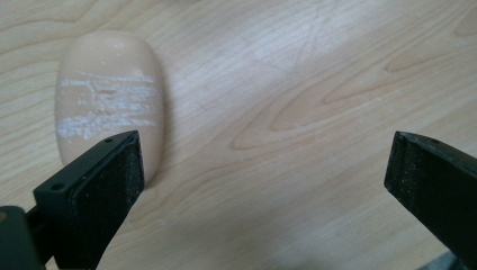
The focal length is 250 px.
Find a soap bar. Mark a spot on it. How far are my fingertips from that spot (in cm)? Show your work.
Where the fingertips would meet: pixel (260, 139), depth ≈ 11.2 cm
Soap bar: pixel (107, 95), depth ≈ 12.6 cm
Forward = object depth − fingertip depth = 12.6 − 11.2 = 1.4 cm
Right of the fingertips ≈ -7.8 cm
Down from the fingertips ≈ -2.3 cm
Distance = √(forward² + right² + down²) = √(1.4² + (-7.8)² + (-2.3)²) = 8.3 cm
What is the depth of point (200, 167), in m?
0.154
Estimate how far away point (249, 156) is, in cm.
15.6
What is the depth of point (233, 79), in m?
0.158
